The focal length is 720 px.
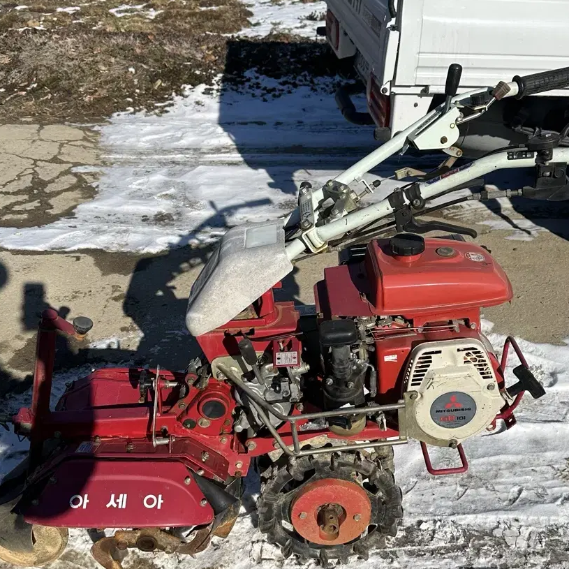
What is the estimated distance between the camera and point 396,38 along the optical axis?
4.02 meters

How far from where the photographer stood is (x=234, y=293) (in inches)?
107

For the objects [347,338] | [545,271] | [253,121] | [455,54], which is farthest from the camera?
[253,121]

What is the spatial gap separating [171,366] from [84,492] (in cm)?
141

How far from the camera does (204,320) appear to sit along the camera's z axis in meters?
2.75

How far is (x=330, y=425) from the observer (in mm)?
2871

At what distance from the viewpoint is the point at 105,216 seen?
5696 millimetres

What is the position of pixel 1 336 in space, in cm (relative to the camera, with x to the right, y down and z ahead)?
(-170, 31, 437)

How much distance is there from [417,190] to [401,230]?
182 mm

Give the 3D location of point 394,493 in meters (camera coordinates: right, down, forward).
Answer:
(0.44, 0.84, 2.87)

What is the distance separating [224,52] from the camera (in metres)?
9.23

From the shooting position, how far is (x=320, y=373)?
119 inches

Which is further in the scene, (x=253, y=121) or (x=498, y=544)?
(x=253, y=121)

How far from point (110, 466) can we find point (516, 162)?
194cm

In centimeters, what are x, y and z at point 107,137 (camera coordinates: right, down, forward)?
(-177, -147, 725)

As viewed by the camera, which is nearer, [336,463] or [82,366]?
[336,463]

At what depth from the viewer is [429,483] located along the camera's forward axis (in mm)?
3318

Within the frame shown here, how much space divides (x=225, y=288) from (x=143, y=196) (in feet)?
11.6

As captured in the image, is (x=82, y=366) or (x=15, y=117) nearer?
(x=82, y=366)

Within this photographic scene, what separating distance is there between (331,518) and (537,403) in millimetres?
1510

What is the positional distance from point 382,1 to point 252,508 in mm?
2942

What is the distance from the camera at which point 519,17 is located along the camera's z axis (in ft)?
13.1

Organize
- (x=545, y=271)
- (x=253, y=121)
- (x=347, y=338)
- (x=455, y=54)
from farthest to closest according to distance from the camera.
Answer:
(x=253, y=121)
(x=545, y=271)
(x=455, y=54)
(x=347, y=338)
